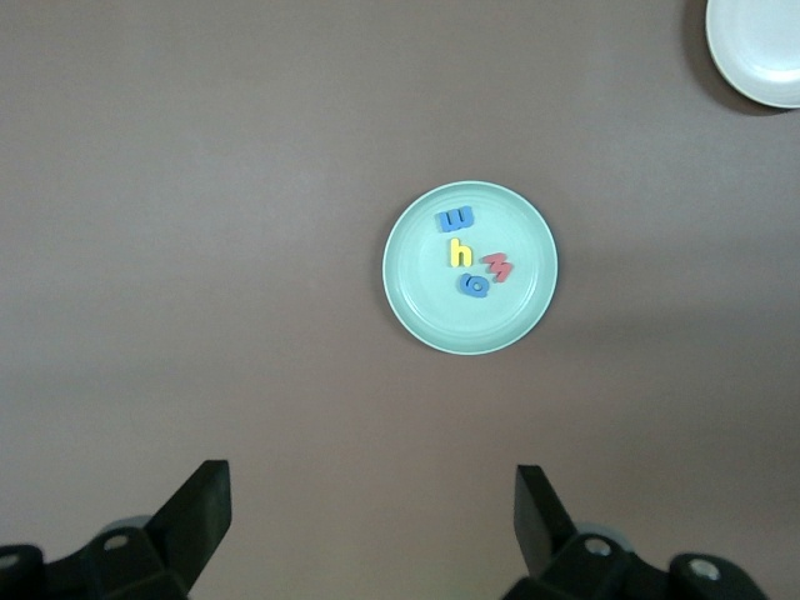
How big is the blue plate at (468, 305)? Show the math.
Physical span ≈ 19.9 cm
Opposite edges: (470, 181), (470, 354)
Span in pixels = 354 − 181 = 173 px
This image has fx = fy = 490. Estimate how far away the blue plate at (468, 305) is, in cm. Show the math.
Depth = focal length × physical span ÷ span in pixels = 490 × 19.9 ÷ 173 = 56.4 cm
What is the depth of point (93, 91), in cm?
56.5
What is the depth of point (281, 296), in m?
0.60
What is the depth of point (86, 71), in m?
0.56
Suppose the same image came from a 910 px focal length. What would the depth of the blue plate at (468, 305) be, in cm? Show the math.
Depth = focal length × physical span ÷ span in pixels = 910 × 19.9 ÷ 173 = 104.7 cm
